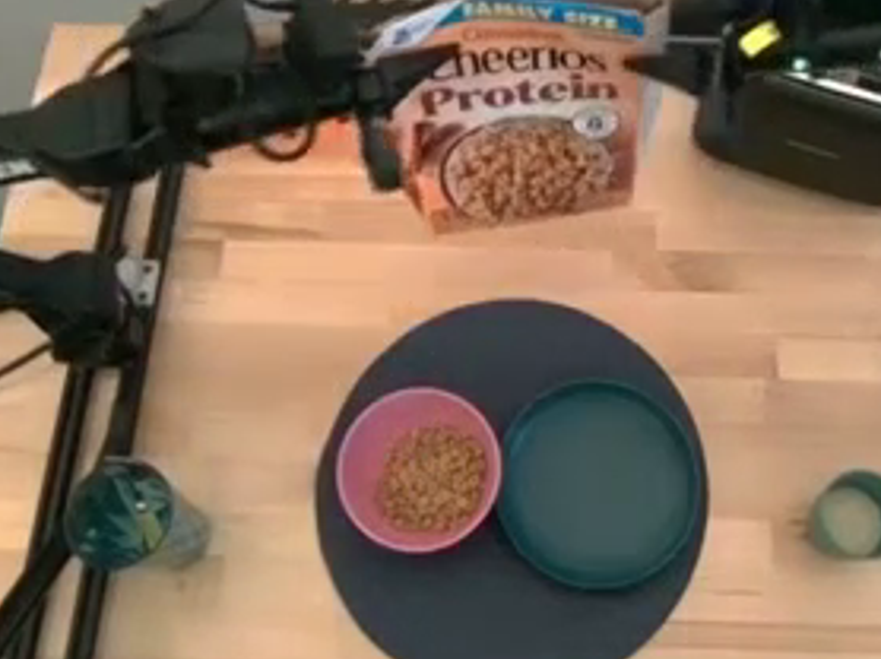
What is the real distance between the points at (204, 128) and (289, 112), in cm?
6.0
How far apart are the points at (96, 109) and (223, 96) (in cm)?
9.9
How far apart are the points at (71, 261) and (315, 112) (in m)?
0.338
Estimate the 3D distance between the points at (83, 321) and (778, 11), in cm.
65.9
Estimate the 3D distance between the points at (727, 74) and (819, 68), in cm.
6.2
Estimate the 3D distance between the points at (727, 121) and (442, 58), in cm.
22.8
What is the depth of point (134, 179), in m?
0.713
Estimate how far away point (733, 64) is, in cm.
71.4
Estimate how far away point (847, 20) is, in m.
0.665
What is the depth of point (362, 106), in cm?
74.2
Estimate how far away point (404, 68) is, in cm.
75.3
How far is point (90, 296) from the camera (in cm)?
90.9
